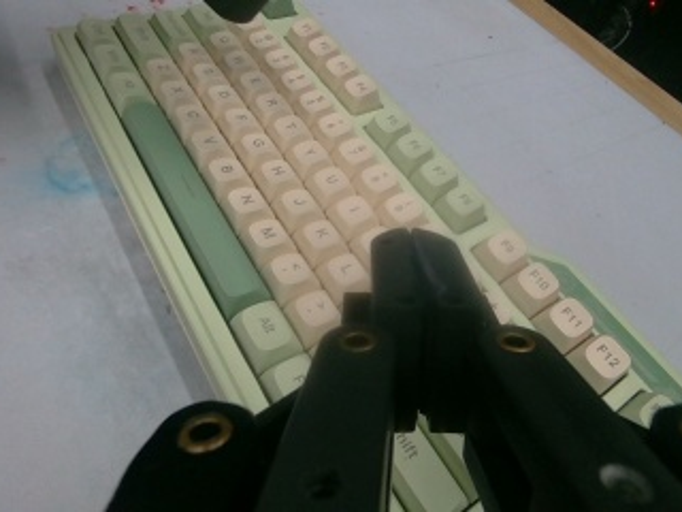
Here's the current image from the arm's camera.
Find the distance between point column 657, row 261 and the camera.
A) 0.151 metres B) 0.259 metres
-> B
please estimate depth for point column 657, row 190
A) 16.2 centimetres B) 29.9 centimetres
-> B
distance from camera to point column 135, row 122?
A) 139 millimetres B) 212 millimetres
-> B
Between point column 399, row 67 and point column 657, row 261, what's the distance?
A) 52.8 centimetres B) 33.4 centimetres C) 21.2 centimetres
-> C
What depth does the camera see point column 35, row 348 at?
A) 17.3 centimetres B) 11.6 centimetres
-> A
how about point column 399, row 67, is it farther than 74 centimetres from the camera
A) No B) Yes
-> A
